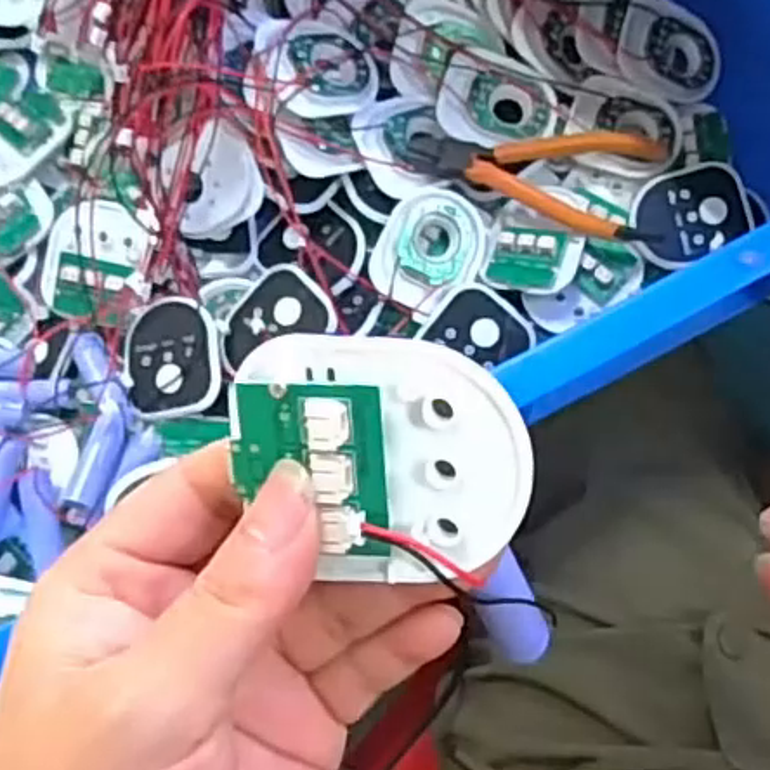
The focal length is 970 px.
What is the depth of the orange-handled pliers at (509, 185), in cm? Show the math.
Edge pixels: (411, 141), (653, 162)
Actual size across the view ~ 11.8 cm
Size in pixels = sqrt((653 - 411)**2 + (162 - 141)**2) = 243 px
Distance from the camera = focal length * actual size / size in pixels = 970 * 11.8 / 243 = 47.1 cm
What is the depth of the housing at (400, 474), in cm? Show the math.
Edge pixels: (231, 463), (535, 463)
Actual size across the view ~ 5.8 cm
Size in pixels = 535 - 231 = 304 px
Distance from the camera = focal length * actual size / size in pixels = 970 * 5.8 / 304 = 18.5 cm
